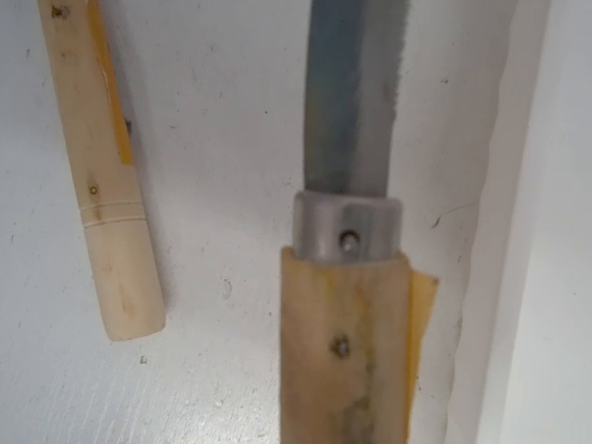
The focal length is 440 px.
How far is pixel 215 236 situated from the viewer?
20.2 cm

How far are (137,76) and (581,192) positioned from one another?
0.207m

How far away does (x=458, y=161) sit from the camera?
202 millimetres

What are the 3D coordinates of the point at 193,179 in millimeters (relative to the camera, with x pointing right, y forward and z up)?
(-44, 202, 16)

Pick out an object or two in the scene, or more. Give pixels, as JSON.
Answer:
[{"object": "grey-bladed sickle", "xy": [346, 265]}]

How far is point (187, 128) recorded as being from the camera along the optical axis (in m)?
0.202

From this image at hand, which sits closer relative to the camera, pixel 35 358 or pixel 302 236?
pixel 302 236

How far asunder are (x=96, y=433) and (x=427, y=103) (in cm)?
20.9

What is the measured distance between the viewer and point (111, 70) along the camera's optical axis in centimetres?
19.0

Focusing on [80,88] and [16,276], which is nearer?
[80,88]

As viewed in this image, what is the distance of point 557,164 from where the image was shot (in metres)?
0.205

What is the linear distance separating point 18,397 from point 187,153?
0.131 metres

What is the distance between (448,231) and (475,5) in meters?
0.093

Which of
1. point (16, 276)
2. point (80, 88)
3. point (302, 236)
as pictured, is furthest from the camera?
point (16, 276)

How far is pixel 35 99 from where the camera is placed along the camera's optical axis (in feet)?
0.658

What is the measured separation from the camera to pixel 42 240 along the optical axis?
7.89 inches

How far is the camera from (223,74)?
0.663ft

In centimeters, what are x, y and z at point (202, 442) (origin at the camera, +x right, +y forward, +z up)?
(-4.4, 20.3, -10.0)
